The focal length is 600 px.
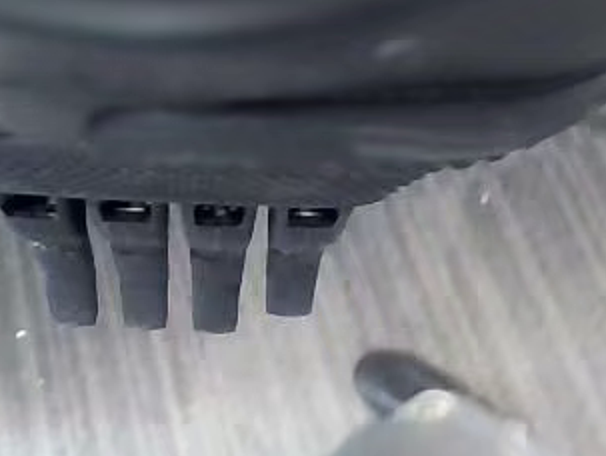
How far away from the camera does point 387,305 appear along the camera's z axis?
0.623m

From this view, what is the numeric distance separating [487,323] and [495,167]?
159 mm

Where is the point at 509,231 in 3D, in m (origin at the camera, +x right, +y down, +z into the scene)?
(0.200, 0.005, 0.632)

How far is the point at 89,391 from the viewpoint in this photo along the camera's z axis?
631mm

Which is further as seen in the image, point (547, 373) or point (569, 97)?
point (547, 373)

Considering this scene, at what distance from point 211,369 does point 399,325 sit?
19.9 cm

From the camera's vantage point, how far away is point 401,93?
0.067 meters

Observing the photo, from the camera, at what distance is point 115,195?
0.085 metres

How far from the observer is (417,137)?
71 mm

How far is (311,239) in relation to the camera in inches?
5.24

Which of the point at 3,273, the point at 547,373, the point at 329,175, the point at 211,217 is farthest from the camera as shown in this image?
the point at 3,273

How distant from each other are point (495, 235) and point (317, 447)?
0.274 metres

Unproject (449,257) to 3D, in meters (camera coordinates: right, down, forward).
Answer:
(0.143, 0.031, 0.629)

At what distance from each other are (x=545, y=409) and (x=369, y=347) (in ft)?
0.546

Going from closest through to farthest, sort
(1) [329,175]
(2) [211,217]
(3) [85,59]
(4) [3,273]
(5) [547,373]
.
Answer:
1. (3) [85,59]
2. (1) [329,175]
3. (2) [211,217]
4. (5) [547,373]
5. (4) [3,273]

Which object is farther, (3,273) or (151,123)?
(3,273)

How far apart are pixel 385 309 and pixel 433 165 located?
0.556 m

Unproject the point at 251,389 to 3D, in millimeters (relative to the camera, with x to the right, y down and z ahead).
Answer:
(-54, 167, 610)

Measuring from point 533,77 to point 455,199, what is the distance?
591 millimetres

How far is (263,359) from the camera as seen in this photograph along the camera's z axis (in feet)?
2.028

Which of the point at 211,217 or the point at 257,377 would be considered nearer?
the point at 211,217

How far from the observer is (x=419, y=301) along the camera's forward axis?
621mm

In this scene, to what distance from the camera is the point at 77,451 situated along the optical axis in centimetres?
61.4
